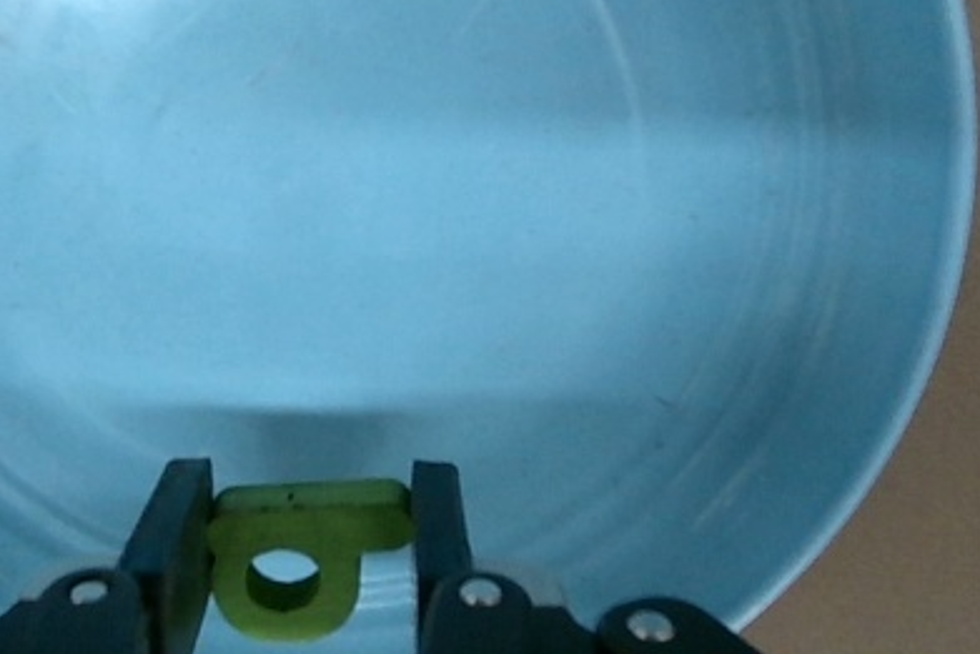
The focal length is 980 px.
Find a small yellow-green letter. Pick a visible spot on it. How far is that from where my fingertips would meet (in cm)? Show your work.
Where the fingertips would meet: pixel (308, 553), depth ≈ 16.4 cm
Small yellow-green letter: pixel (291, 550), depth ≈ 15.0 cm
Ahead = object depth - fingertip depth = 15.0 - 16.4 = -1.4 cm
Right of the fingertips ≈ -0.2 cm
Down from the fingertips ≈ -0.6 cm
Straight-line distance = sqrt(ahead^2 + right^2 + down^2) = sqrt((-1.4)^2 + (-0.2)^2 + (-0.6)^2) = 1.5 cm
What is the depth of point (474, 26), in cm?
15.4
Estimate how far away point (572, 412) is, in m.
0.168
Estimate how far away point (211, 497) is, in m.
0.157
